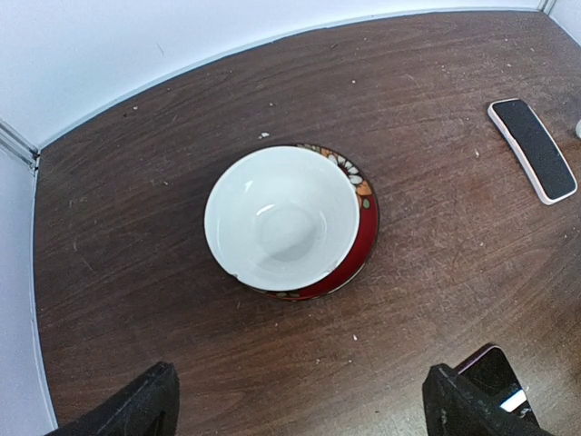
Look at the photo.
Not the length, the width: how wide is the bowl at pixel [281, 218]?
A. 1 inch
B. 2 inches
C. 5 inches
C. 5 inches
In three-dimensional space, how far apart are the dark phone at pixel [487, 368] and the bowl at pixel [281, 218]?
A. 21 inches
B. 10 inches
B. 10 inches
